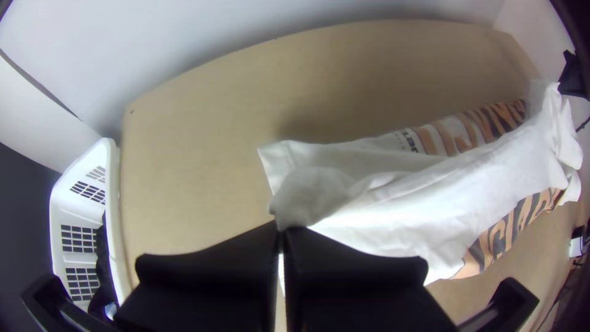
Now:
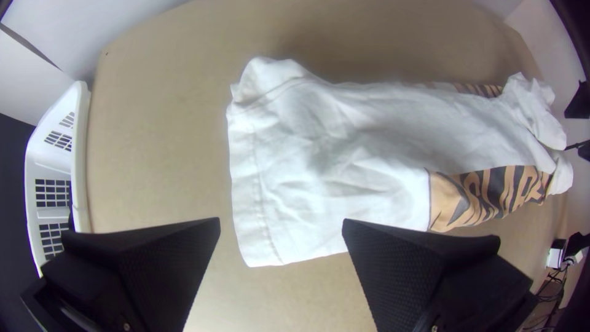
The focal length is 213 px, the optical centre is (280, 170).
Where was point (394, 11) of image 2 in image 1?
[393, 52]
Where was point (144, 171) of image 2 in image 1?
[183, 228]
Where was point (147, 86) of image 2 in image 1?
[177, 149]
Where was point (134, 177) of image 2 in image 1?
[173, 234]
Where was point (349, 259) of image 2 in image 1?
hidden
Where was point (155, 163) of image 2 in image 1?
[194, 221]
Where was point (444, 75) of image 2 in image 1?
[445, 107]
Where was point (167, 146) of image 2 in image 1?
[204, 205]
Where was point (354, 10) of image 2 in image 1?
[357, 60]
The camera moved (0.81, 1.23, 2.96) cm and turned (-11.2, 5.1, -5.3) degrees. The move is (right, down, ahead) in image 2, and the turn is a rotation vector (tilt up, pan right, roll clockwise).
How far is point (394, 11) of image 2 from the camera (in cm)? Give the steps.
In image 1: (393, 52)
Lens distortion: too large to triangulate
Depth by eye: about 21.3 cm
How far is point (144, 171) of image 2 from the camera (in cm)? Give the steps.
In image 1: (183, 228)
Lens distortion: too large to triangulate
Depth by eye: about 20.3 cm
